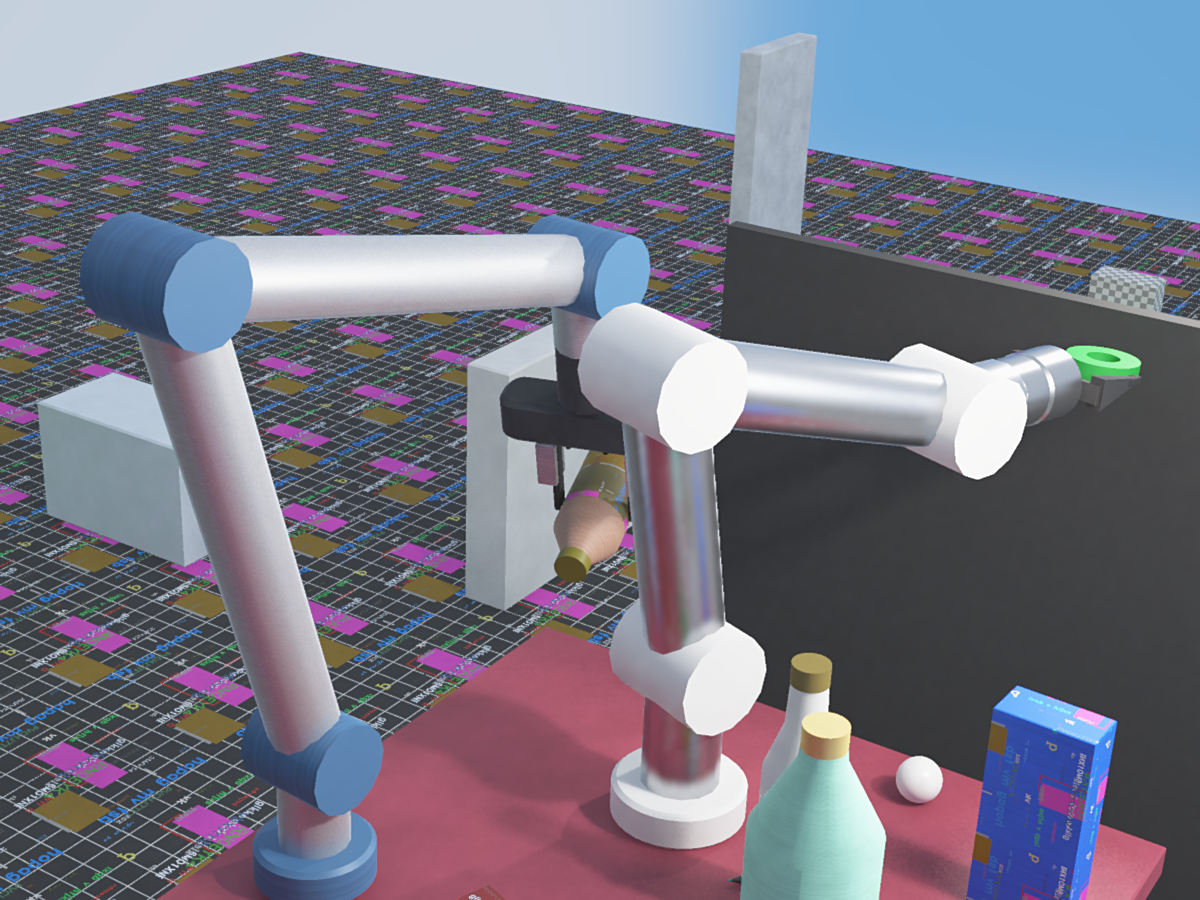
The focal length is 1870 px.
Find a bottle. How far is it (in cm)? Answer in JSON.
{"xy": [591, 516], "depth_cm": 163.8}
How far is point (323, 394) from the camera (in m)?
4.246
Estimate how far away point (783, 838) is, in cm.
115.1
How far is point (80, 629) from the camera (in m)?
3.233
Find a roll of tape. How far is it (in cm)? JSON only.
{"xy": [1103, 362], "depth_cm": 173.9}
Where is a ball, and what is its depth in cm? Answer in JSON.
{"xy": [919, 779], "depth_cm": 160.0}
